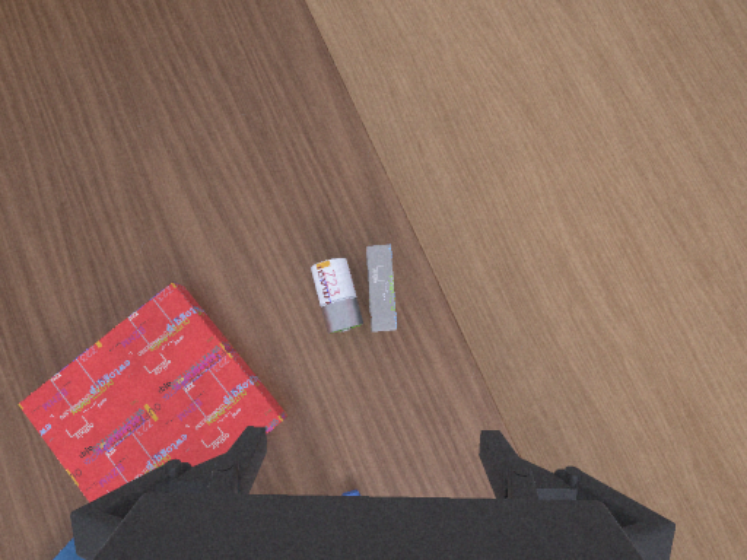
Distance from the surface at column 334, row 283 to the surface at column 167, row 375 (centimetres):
16.2 cm
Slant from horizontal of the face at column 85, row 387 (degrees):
0 degrees
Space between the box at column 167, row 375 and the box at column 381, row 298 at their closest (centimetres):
10.5 cm
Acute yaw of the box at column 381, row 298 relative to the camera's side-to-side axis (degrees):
86 degrees
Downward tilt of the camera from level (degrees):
82 degrees
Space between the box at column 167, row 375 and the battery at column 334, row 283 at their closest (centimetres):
7.4 cm
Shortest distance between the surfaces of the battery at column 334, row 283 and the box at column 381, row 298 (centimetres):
0.7 cm
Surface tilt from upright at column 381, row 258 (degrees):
90 degrees
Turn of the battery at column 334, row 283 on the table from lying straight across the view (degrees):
75 degrees
